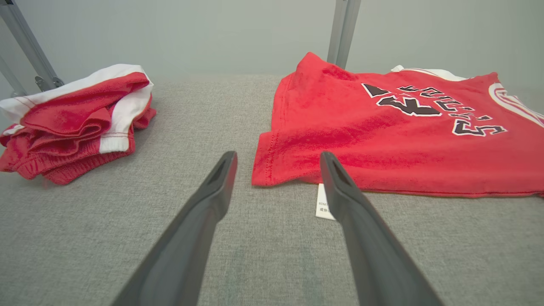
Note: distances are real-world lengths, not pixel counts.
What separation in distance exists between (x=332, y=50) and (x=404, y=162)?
22.41 inches

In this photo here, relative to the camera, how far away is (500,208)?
17.1cm

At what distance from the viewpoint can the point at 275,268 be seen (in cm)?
14.2

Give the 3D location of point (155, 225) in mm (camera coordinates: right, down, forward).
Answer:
(-93, 63, 163)

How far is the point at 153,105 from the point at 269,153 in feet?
0.691

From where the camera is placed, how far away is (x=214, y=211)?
7.8 centimetres

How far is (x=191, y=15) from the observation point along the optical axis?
0.599 meters

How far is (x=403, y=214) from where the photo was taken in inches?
6.63

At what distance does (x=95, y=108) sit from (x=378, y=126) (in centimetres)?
29.8

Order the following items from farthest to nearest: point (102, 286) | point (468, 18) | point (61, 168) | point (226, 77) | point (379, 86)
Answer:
1. point (468, 18)
2. point (226, 77)
3. point (379, 86)
4. point (61, 168)
5. point (102, 286)

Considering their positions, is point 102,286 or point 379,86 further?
point 379,86

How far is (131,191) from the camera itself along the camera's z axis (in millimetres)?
186

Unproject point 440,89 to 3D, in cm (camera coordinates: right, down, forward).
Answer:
(28.6, -9.6, 34.1)

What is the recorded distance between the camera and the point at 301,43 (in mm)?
649

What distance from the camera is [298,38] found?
0.639 meters

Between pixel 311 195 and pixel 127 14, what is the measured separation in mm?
764

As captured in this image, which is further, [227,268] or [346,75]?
[346,75]

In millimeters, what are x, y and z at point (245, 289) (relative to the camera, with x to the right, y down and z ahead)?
(-17, 94, 134)

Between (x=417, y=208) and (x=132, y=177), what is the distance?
25.9 centimetres

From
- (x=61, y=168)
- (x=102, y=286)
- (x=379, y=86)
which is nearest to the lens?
(x=102, y=286)

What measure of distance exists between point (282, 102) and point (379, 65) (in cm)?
57.9

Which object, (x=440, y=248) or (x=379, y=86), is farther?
(x=379, y=86)

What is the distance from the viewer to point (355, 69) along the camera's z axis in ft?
2.327
